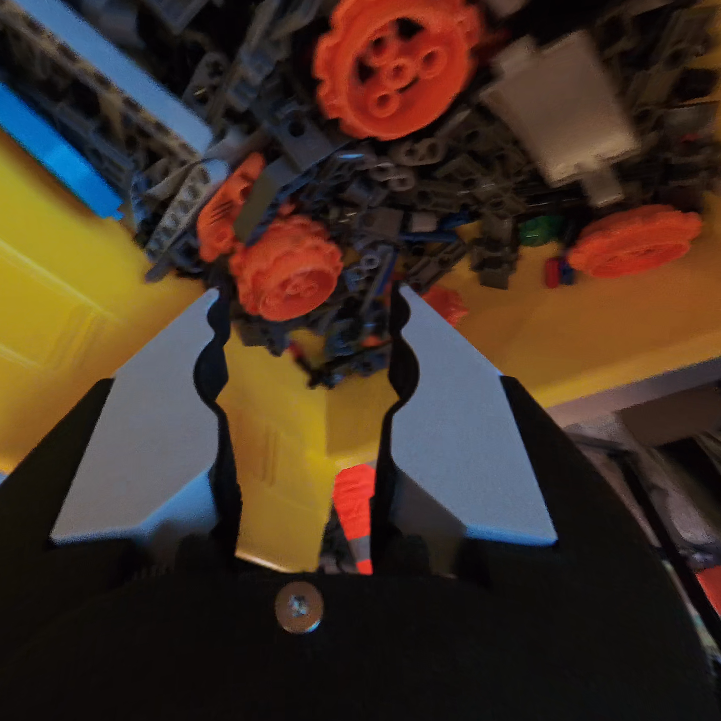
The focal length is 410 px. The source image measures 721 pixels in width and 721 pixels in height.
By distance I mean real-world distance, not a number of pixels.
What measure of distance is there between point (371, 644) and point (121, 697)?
28mm

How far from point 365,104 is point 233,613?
4.50 inches

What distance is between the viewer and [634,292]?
17.7 centimetres

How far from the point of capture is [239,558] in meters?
0.156

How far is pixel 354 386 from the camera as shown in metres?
0.228

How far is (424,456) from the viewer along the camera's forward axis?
7.7cm

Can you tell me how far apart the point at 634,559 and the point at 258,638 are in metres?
0.054

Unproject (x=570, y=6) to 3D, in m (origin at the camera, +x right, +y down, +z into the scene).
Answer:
(0.047, -0.082, 0.092)

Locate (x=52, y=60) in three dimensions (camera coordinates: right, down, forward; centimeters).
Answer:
(-8.0, -7.8, 8.9)

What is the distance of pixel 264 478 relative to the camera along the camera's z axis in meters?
0.174

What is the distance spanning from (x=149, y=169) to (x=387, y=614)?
0.135m

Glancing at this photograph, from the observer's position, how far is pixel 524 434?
83 mm

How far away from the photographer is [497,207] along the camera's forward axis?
0.145 meters

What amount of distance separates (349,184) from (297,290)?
4.3 cm

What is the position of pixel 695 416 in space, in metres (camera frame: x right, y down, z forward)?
(0.356, 0.055, 0.495)

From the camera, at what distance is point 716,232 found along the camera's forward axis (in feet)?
0.559

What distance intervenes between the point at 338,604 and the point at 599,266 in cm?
16.9

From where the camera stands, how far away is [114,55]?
8.4 centimetres
